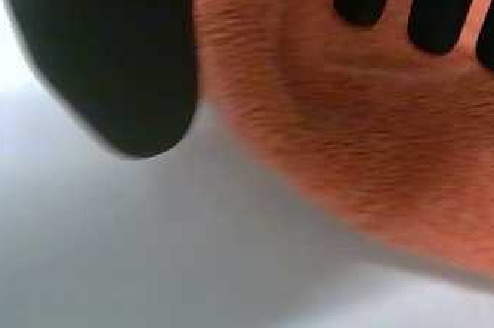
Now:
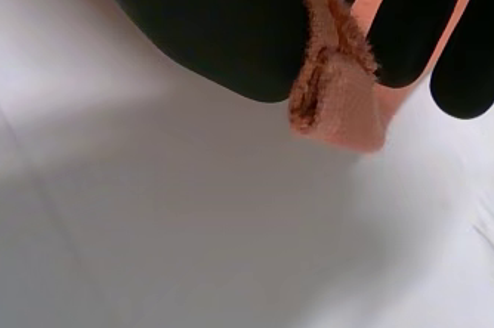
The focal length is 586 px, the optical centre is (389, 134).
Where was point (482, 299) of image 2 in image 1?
out of view
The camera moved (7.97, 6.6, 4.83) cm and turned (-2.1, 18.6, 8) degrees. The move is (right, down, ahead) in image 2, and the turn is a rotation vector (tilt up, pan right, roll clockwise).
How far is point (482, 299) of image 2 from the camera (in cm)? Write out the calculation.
Same point in image 1: out of view, so can't triangulate
Estimated depth: about 22.9 cm
